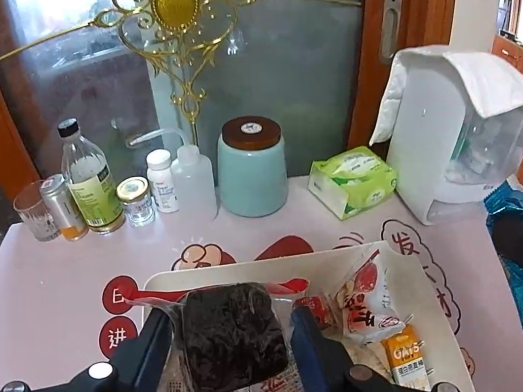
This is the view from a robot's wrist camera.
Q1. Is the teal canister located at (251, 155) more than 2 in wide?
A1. yes

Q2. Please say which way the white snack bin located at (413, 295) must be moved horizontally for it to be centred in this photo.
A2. left

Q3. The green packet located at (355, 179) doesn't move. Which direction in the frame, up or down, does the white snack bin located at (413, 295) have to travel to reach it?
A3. up

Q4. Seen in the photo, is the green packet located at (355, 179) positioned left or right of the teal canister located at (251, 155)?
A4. right

